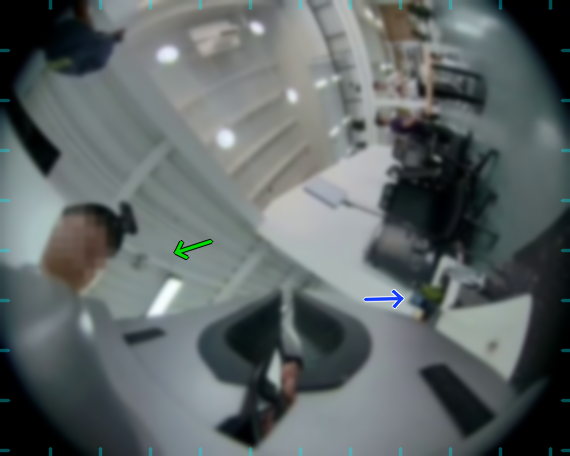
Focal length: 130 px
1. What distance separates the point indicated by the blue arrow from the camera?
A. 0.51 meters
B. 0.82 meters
B
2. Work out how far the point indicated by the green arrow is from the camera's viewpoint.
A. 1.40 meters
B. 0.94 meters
A
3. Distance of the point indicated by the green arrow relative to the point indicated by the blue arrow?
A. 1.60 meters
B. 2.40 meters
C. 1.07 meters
B
